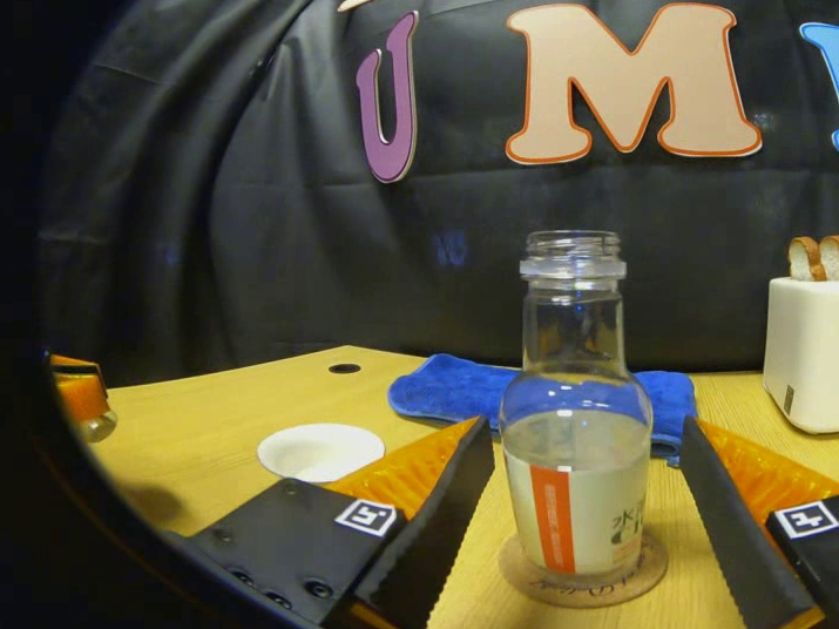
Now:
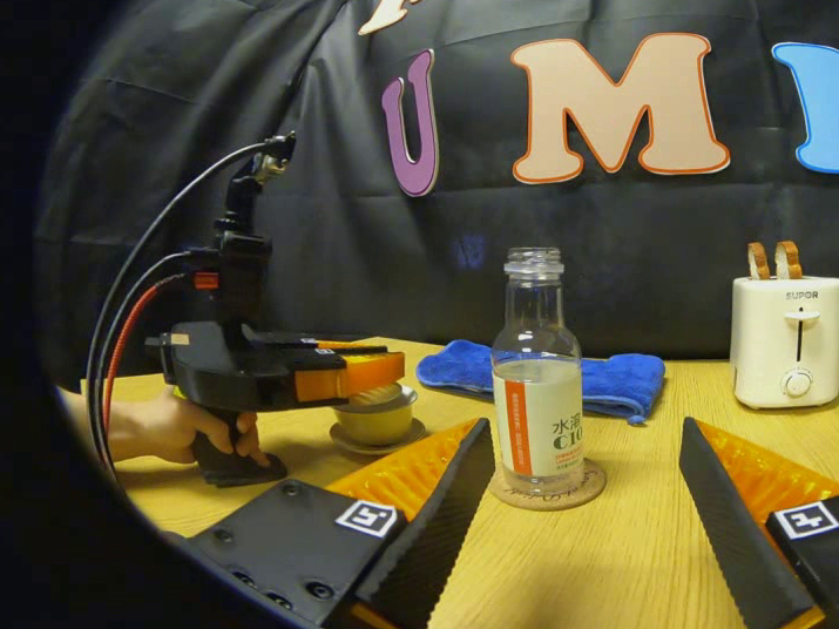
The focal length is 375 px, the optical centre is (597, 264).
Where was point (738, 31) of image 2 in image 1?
[763, 7]
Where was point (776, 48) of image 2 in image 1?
[803, 28]
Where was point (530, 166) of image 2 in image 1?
[527, 143]
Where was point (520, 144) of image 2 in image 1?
[515, 120]
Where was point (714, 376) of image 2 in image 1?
[747, 392]
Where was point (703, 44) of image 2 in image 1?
[727, 16]
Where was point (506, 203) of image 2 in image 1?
[496, 189]
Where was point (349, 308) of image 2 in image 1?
[313, 313]
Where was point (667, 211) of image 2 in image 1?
[690, 200]
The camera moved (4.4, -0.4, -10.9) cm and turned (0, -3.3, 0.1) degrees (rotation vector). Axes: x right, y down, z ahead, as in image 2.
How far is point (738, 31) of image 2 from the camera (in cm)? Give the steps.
Match in image 1: (763, 7)
Lens distortion: too large to triangulate
Depth ≈ 55.1 cm
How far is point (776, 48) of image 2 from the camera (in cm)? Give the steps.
Match in image 1: (803, 28)
Lens distortion: too large to triangulate
Depth ≈ 53.9 cm
